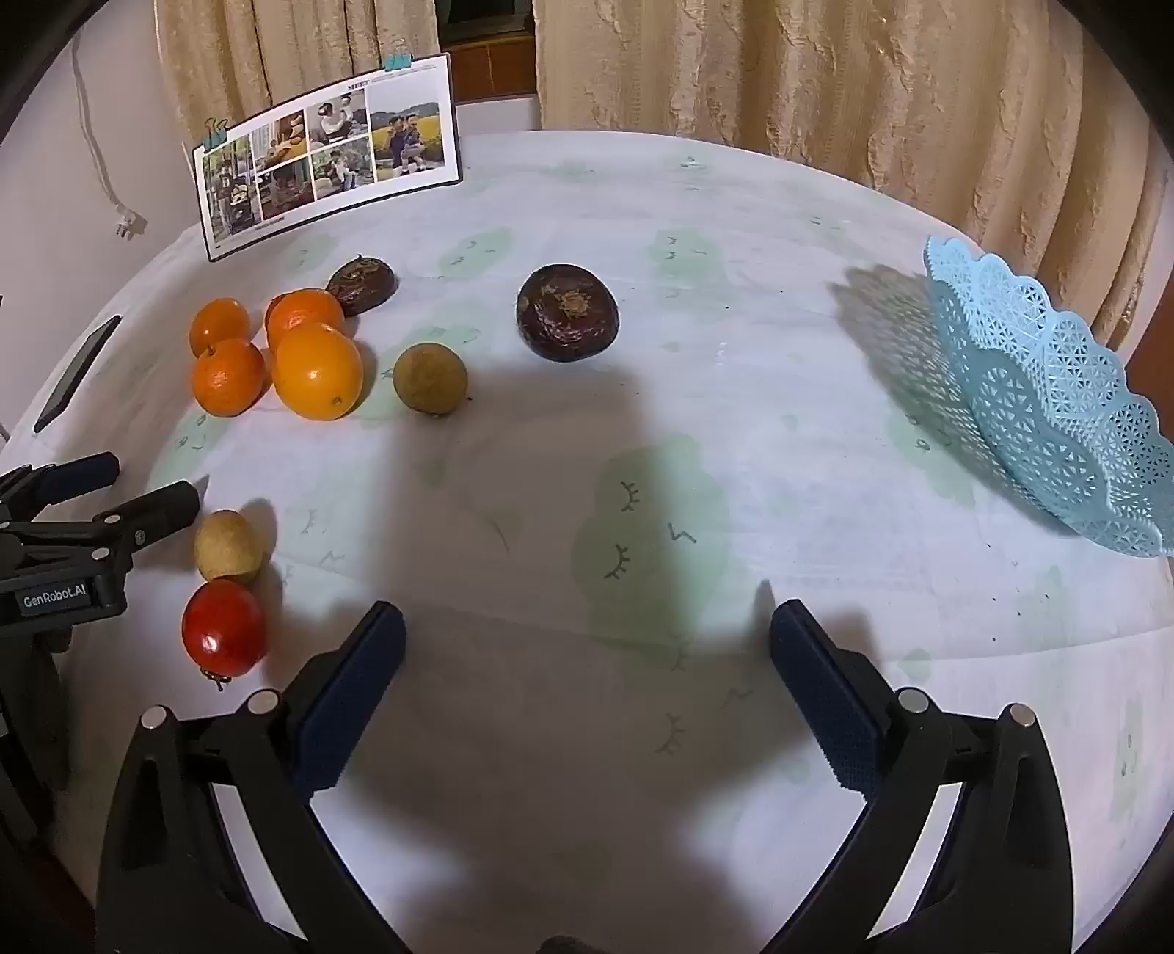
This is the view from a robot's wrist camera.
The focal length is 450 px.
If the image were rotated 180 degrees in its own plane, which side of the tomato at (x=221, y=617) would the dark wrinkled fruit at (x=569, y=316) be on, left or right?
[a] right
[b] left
b
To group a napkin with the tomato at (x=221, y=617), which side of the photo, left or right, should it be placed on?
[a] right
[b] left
b
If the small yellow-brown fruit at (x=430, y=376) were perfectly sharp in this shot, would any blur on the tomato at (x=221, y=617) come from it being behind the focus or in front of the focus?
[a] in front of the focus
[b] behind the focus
a
